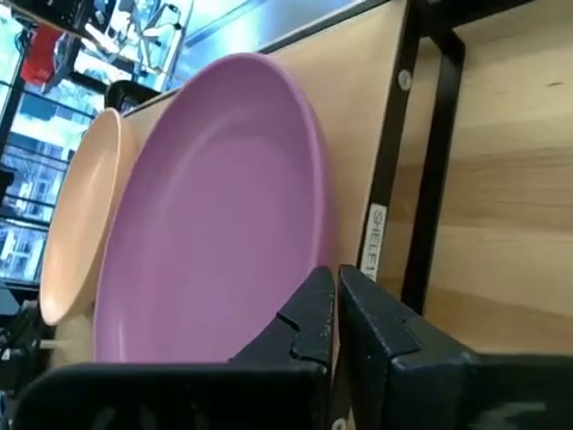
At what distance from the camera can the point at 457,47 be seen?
176 millimetres

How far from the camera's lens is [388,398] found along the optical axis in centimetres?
6.1

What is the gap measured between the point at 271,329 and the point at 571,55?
153mm

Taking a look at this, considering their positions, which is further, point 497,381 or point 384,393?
point 384,393

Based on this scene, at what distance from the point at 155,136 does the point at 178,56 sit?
10.049ft

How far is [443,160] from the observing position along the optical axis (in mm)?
170

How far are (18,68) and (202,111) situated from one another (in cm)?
347.7

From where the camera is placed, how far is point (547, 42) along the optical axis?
14.9 cm

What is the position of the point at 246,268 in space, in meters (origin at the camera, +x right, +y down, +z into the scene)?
(-0.020, 0.027, 0.197)

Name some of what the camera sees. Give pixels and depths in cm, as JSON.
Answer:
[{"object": "purple plate", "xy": [225, 215], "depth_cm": 22.1}, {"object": "pink plate", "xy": [80, 215], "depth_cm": 39.9}]

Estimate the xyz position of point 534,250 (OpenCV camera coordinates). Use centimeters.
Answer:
(8.9, 1.3, 13.6)

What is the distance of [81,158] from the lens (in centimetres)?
40.8

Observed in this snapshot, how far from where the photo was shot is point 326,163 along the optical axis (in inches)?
5.38

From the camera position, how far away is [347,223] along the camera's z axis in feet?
0.472

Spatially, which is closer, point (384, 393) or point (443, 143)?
point (384, 393)

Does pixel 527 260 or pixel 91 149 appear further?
pixel 91 149

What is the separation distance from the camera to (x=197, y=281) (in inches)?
9.04

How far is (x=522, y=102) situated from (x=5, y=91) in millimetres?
3616
